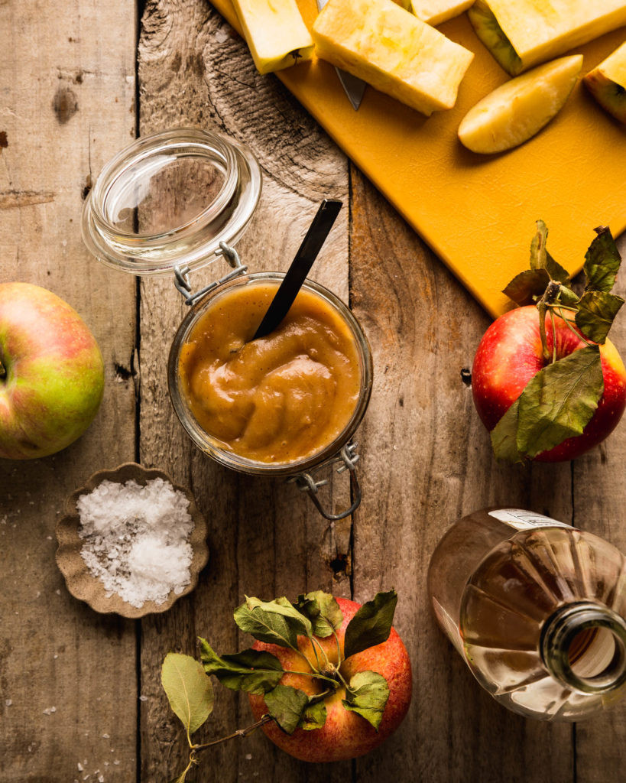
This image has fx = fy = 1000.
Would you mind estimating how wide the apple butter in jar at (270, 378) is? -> About 3.7 in.
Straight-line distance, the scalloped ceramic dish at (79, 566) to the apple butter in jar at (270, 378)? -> About 5.6 in.
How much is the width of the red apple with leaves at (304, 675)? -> About 2.9 in.
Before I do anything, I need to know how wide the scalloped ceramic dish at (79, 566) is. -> About 2.9 in.
